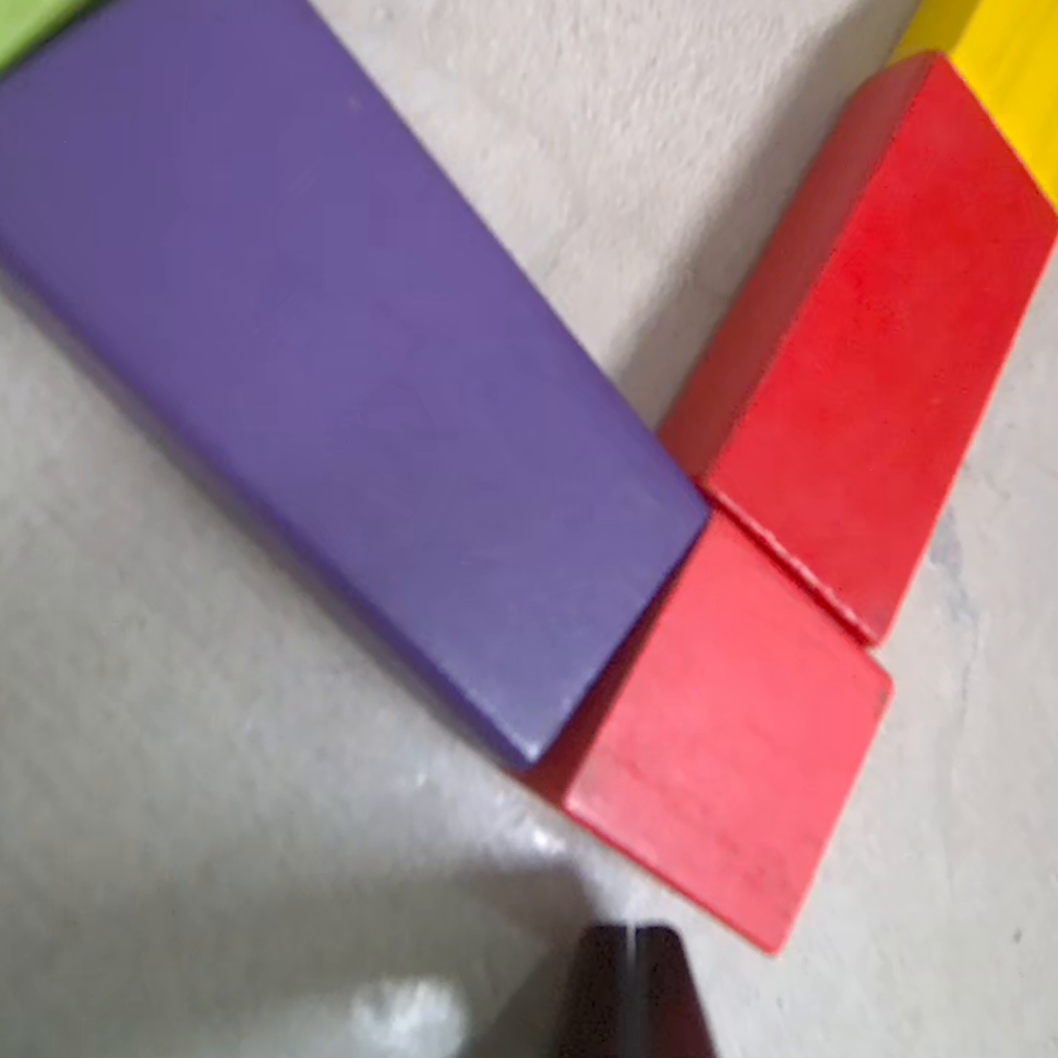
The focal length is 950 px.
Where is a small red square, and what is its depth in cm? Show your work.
Location: (726, 732)
Opposite edges: (649, 872), (826, 613)
Span in pixels = sqrt((826 - 649)^2 + (872 - 613)^2) = 314 px
Actual span: about 2.9 cm
Depth = focal length * actual span / span in pixels = 950 * 2.9 / 314 = 8.8 cm
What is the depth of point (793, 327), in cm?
9.9
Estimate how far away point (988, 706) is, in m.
0.13
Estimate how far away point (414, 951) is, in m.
0.09
